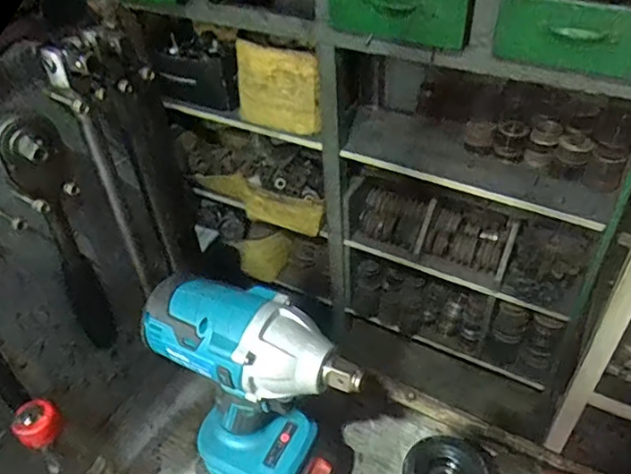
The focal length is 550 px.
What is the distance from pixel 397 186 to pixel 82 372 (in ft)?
3.48

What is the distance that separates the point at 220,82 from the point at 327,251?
563mm

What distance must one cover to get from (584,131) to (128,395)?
110.1 centimetres

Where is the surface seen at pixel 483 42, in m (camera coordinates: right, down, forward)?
(0.304, -0.350, 1.001)

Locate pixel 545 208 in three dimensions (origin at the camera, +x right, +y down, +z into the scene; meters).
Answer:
(0.495, -0.060, 1.178)

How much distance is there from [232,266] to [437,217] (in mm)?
668

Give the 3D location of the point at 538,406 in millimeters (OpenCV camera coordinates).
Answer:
(659, 501, 1599)

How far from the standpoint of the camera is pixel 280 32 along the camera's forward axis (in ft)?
4.02

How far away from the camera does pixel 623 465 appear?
4.040 ft

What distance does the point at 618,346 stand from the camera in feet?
3.45

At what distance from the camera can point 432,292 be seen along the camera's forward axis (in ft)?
5.13

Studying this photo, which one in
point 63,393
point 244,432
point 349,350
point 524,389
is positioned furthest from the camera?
point 349,350

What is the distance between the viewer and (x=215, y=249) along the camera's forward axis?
5.684ft

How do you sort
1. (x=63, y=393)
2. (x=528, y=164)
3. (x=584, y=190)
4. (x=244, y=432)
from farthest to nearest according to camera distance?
1. (x=528, y=164)
2. (x=584, y=190)
3. (x=63, y=393)
4. (x=244, y=432)

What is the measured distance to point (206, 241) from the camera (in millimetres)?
1518

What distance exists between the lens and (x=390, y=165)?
4.259 ft

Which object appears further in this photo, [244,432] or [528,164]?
[528,164]

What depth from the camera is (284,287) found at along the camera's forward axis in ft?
5.95

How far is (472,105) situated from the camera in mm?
1397

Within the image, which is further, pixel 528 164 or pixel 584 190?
pixel 528 164

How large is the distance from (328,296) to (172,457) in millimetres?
1210

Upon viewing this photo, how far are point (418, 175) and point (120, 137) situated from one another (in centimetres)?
89.8

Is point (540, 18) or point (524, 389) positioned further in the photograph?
point (524, 389)
